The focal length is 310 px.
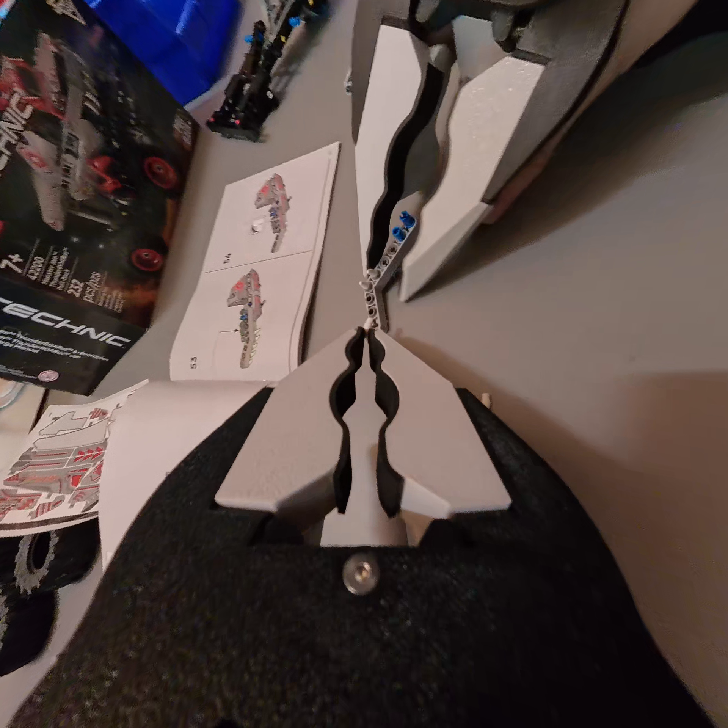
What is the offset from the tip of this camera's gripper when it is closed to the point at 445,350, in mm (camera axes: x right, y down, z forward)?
(42, 8, 5)

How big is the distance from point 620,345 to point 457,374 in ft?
0.217

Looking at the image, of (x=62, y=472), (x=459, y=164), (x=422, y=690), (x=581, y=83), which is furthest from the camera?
(x=62, y=472)

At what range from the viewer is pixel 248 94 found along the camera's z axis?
28.5 cm

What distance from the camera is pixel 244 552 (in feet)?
0.180

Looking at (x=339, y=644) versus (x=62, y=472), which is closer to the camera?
(x=339, y=644)

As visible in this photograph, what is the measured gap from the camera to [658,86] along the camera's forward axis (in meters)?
0.150

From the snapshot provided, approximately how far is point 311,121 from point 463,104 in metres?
0.211

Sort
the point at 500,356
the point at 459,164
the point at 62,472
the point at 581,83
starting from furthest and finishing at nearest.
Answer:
the point at 62,472 > the point at 500,356 > the point at 459,164 > the point at 581,83

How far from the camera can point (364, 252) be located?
6.65 inches

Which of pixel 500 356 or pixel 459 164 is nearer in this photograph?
pixel 459 164

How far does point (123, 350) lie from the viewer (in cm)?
28.3

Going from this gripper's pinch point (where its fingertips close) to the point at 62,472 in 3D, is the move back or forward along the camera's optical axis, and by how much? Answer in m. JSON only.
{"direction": "forward", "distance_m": 0.087}

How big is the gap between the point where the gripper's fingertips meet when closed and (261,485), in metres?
0.097

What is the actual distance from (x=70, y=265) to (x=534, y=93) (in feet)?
1.021

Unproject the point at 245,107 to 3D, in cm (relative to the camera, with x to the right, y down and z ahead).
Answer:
(-11.1, -24.0, 28.6)

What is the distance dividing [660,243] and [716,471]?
9.3 centimetres

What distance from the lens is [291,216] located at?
0.240m

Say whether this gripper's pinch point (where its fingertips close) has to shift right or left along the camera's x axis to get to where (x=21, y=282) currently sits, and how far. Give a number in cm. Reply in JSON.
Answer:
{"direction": "left", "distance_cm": 23.5}

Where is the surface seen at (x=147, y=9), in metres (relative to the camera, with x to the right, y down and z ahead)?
(-0.215, -0.351, 0.303)

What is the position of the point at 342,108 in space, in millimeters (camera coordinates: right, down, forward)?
(-18, -212, 253)

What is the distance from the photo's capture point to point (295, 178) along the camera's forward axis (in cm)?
25.2

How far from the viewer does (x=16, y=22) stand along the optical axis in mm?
220

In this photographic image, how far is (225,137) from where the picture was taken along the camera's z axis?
32.5cm

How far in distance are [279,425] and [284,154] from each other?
11.03 inches

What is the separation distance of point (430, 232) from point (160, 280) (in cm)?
27.9

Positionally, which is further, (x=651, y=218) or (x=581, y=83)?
(x=651, y=218)
